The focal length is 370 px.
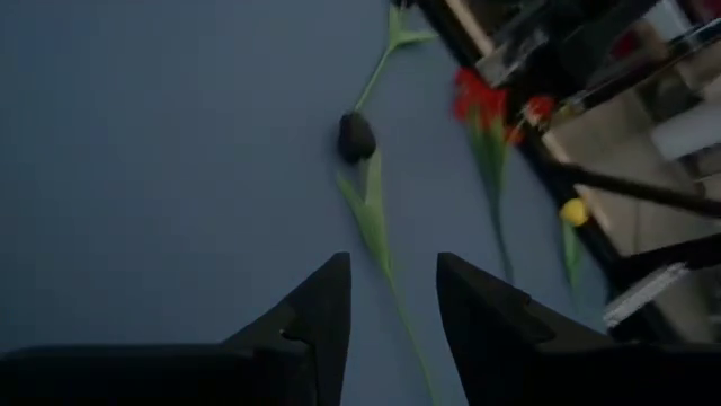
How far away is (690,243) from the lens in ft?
1.856

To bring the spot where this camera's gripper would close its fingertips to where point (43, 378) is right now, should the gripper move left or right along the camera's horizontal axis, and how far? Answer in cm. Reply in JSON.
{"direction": "left", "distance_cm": 4.1}

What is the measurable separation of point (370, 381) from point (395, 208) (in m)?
0.165

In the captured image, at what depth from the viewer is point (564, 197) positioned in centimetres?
62.7

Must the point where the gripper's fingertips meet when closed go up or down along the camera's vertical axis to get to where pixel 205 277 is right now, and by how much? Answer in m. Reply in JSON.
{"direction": "down", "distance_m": 0.028}

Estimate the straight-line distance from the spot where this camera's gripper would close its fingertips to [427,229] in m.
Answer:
0.288

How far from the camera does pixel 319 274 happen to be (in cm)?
8.7

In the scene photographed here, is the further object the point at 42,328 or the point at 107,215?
the point at 107,215

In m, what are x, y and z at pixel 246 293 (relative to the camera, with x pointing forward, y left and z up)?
(0.249, 0.080, -0.060)

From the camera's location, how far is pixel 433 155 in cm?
45.1

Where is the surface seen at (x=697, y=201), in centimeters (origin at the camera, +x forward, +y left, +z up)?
(53.0, -49.2, 0.7)

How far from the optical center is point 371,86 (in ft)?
1.398

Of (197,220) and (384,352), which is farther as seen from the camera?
(384,352)

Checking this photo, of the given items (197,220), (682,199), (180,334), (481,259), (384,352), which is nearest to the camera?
(180,334)

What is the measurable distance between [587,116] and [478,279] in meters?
4.656

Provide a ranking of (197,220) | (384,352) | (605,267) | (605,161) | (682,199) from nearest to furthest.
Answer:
(197,220)
(384,352)
(682,199)
(605,267)
(605,161)

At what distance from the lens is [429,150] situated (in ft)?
1.478

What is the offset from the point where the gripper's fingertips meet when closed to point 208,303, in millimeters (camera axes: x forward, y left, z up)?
(123, 109, -43)

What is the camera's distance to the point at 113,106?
24.2 cm

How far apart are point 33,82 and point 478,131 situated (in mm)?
478

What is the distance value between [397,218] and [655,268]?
0.502 metres

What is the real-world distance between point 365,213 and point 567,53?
16.20 inches

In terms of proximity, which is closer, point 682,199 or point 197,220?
point 197,220

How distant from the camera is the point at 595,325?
1.783ft

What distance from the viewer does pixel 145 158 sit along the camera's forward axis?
0.242 m

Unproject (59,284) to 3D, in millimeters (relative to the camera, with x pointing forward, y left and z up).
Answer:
(192, 161, -42)

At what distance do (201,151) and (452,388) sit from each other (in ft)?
0.961
